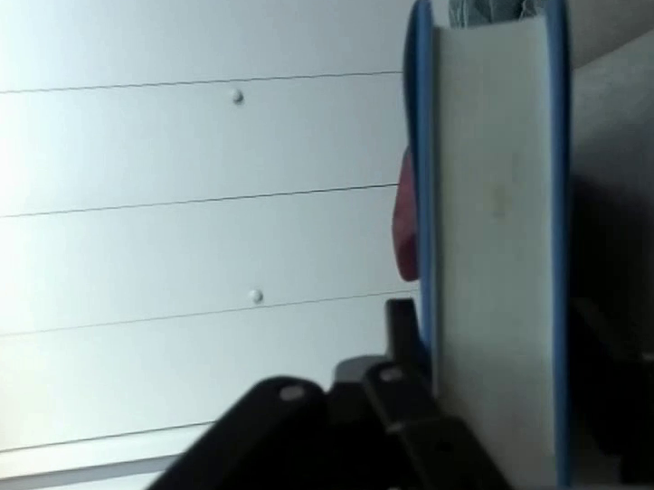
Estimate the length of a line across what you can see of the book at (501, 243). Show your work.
Actual size ~ 3.2 cm
Endpoints: (416, 247), (567, 240)
Apparent size = sqrt((567 - 416)**2 + (247 - 240)**2) = 151 px
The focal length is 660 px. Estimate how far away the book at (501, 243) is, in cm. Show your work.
Distance = focal length * actual size / apparent size = 660 * 3.2 / 151 = 14.0 cm
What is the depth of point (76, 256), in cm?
214.0
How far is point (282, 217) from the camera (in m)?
2.272
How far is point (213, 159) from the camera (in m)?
2.200
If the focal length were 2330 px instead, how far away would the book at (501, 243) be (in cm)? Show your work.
Distance = focal length * actual size / apparent size = 2330 * 3.2 / 151 = 49.4 cm
